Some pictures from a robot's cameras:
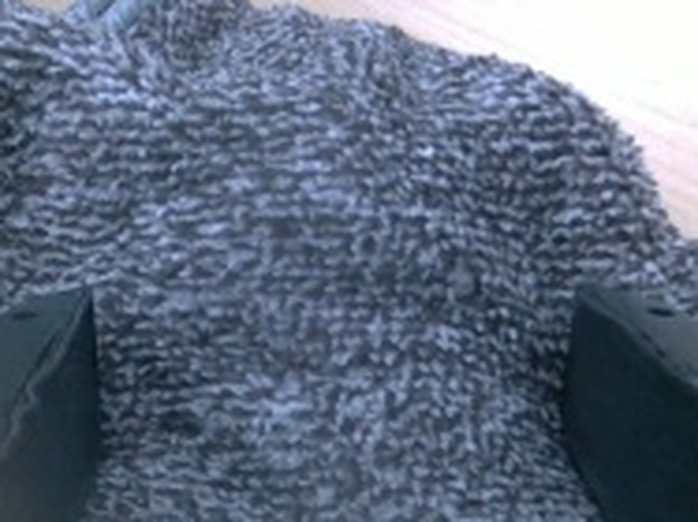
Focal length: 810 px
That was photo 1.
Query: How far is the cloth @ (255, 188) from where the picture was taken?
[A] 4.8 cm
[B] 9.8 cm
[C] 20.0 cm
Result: B
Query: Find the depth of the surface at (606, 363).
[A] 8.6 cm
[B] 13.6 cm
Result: A
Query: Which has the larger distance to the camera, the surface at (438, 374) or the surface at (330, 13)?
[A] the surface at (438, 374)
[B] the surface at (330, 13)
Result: B
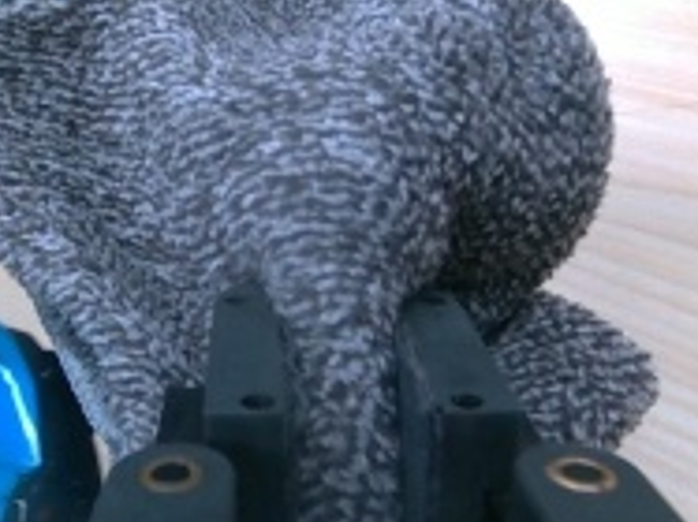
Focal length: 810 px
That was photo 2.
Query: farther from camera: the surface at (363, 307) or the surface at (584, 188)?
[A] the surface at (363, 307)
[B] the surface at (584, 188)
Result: B
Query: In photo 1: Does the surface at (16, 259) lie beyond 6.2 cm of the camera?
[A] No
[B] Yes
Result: B
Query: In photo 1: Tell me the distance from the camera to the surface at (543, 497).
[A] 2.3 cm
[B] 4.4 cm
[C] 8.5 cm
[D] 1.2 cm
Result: C
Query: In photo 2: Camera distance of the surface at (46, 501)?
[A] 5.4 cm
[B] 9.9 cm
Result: B
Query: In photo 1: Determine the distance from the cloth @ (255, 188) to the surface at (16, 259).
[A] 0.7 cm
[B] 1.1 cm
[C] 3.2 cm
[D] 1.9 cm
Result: C
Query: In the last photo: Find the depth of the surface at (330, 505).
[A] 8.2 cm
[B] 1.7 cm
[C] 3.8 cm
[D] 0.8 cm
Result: A
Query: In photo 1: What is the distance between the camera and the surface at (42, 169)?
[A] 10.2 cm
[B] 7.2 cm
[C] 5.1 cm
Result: A
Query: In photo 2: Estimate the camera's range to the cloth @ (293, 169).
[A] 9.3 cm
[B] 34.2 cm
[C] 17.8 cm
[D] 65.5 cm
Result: A
